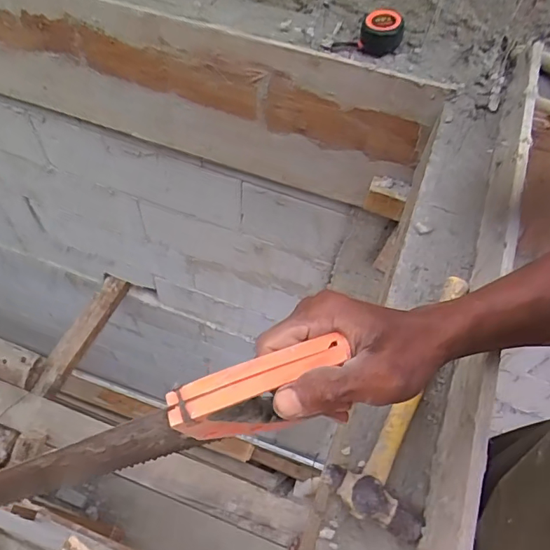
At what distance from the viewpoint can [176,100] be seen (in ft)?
3.297

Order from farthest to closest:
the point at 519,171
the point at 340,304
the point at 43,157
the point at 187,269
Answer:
the point at 187,269, the point at 43,157, the point at 519,171, the point at 340,304

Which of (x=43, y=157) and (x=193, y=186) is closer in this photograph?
(x=193, y=186)

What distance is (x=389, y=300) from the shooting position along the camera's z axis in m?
0.581

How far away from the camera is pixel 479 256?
0.573 m

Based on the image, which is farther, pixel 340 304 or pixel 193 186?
pixel 193 186

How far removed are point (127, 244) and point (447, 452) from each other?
137.3 cm

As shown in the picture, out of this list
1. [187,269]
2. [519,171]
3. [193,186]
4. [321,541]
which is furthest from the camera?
[187,269]

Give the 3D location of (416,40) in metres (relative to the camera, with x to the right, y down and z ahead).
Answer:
(0.257, -0.424, 0.888)

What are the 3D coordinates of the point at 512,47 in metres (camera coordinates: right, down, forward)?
(0.409, -0.390, 0.847)

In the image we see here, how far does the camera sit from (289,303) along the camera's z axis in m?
1.550

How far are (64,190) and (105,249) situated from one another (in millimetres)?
282

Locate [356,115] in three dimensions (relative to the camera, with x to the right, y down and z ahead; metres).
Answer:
(0.150, -0.295, 0.899)

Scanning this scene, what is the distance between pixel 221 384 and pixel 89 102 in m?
1.018

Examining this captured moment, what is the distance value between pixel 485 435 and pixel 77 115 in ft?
3.735

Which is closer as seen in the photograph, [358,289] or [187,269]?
[358,289]

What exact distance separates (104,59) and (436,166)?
701mm

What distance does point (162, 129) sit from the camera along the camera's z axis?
1097 millimetres

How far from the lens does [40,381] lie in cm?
161.1

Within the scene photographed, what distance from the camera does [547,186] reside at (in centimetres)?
83.4

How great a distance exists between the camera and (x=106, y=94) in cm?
106.2

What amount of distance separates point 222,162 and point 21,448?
1.043 metres

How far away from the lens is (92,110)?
3.696 feet
